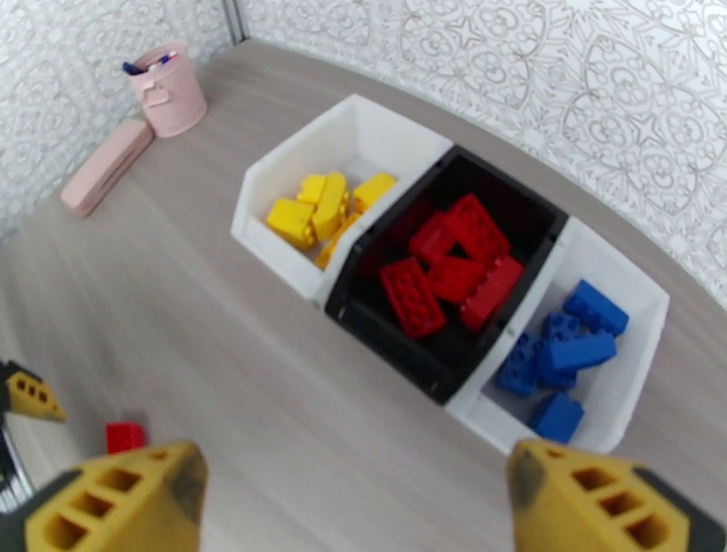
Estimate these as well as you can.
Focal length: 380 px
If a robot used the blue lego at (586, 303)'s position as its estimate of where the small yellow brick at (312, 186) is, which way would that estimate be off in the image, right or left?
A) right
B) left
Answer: A) right
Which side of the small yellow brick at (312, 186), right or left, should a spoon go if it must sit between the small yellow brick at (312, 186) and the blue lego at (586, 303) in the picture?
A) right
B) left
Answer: A) right
